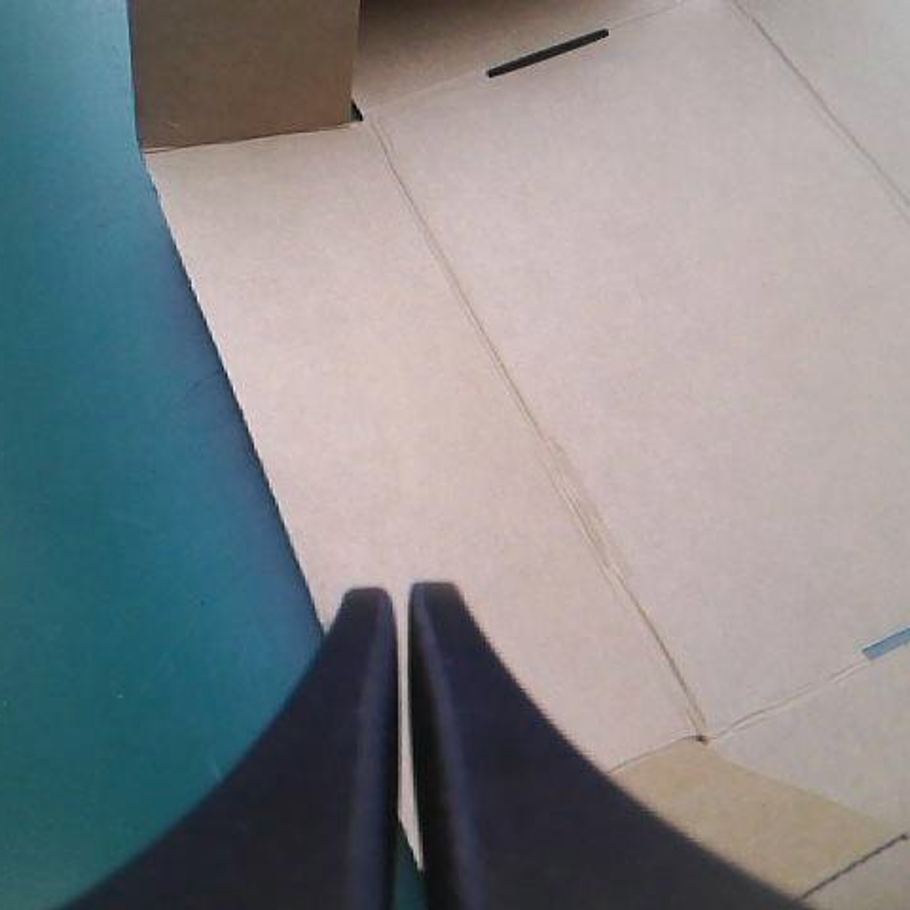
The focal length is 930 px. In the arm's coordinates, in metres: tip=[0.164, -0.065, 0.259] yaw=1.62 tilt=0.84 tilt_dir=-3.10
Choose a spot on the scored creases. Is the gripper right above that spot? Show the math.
Scored creases: at (550, 446)
Spot straight below the gripper: (399, 793)
Offset right in the picture: about 0.058 m
Offset up in the picture: about 0.112 m
Picture right, in the arm's axes = (cos(yaw), sin(yaw)) = (cos(1.62), sin(1.62)) = (-0.049, 0.999)
Picture up, in the arm's axes = (-sin(yaw), cos(yaw)) = (-0.999, -0.049)
Move = offset right * picture right + offset up * picture up = 0.058 * (-0.049, 0.999) + 0.112 * (-0.999, -0.049) = (-0.115, 0.052) m
Goal = tip + move = (0.164, -0.065) + (-0.115, 0.052) = (0.049, -0.013) m
Distance to move = sqrt((-0.115)^2 + 0.052^2) = 0.126 m
Lined up (within 0.02 m)? 0.126 >= 0.02, so no
